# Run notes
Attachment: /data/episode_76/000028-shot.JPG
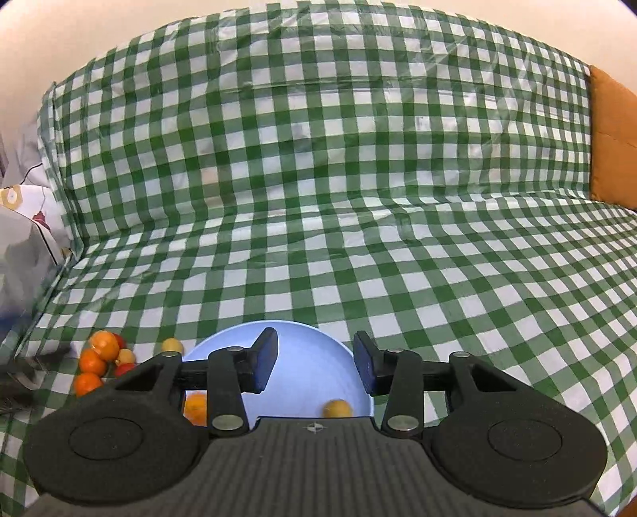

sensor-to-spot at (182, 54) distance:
426 millimetres.
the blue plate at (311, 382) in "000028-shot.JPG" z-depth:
286 millimetres.
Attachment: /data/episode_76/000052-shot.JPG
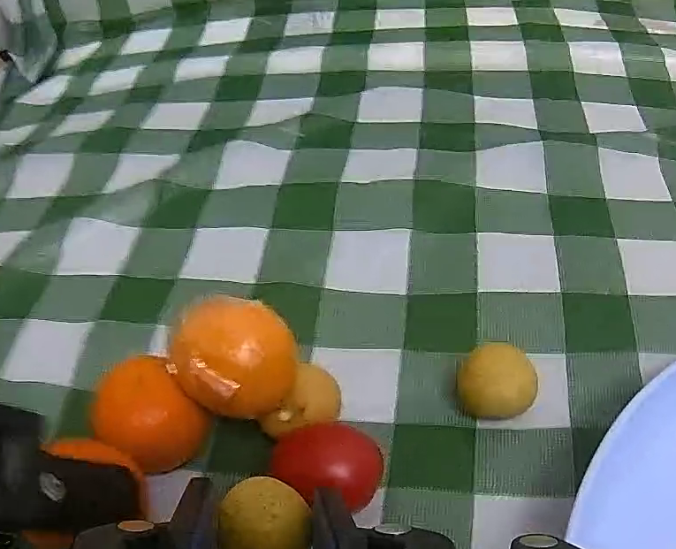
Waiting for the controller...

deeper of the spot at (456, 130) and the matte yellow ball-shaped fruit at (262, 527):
The spot at (456, 130).
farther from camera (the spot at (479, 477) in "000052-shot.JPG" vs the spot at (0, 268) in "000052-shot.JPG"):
The spot at (0, 268) in "000052-shot.JPG".
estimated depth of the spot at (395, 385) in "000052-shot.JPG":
238 millimetres.
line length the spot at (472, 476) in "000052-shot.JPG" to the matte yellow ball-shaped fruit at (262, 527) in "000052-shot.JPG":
101 millimetres.
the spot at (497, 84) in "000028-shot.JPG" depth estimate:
497 millimetres.
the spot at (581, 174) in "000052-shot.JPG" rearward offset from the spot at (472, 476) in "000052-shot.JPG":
94 millimetres.
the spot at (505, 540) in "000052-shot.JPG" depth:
188 millimetres.
